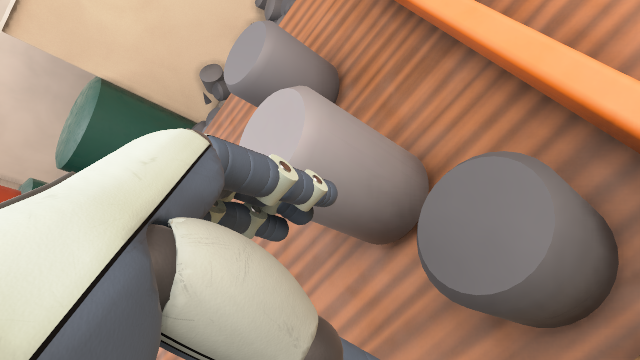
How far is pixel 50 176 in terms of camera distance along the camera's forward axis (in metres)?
3.336

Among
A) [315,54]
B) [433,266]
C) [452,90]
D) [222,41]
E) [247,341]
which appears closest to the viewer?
[247,341]

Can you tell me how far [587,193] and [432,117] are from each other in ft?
0.441

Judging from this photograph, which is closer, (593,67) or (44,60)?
(593,67)

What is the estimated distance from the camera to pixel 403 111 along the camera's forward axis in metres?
0.381

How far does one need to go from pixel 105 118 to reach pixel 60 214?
7.670ft

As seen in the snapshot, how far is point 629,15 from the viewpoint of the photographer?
0.269 metres

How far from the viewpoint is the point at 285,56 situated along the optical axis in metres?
0.404

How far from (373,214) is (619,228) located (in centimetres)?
14.0

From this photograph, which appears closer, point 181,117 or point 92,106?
point 92,106

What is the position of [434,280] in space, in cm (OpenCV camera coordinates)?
(5.7, 5.0, 21.8)

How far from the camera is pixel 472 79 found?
0.339 metres

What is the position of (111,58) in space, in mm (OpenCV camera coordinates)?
(-1052, -613, 2187)

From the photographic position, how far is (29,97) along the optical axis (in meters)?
2.943

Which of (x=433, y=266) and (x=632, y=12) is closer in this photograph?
(x=433, y=266)

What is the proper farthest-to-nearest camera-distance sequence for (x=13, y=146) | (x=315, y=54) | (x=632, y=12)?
(x=13, y=146)
(x=315, y=54)
(x=632, y=12)

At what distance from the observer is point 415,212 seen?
31.6cm

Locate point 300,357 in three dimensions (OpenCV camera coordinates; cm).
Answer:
(-0.4, 3.5, 8.6)

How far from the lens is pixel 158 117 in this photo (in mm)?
2361

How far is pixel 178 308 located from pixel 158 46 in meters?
2.411

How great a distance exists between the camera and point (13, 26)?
1.956 m

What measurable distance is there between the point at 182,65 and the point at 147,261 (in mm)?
2457

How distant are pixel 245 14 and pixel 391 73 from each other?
209.0 cm
